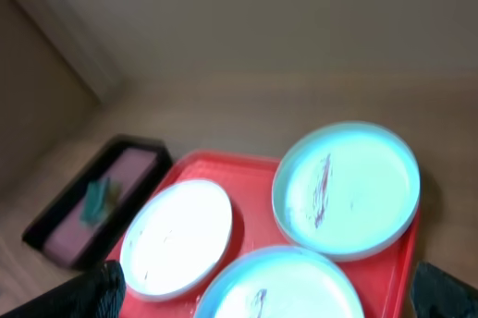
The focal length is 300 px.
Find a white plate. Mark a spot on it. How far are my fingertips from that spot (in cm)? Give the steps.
Where the fingertips would meet: pixel (267, 275), depth ≈ 9.5 cm
White plate: pixel (177, 237), depth ≈ 45.3 cm
Forward = object depth - fingertip depth = 45.3 - 9.5 = 35.8 cm
Right of the fingertips ≈ -13.8 cm
Down from the fingertips ≈ 7.4 cm
Total distance = sqrt(forward^2 + right^2 + down^2) = sqrt(35.8^2 + (-13.8)^2 + 7.4^2) = 39.1 cm
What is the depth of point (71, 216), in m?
0.581
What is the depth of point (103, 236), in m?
0.479
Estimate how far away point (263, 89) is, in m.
0.645
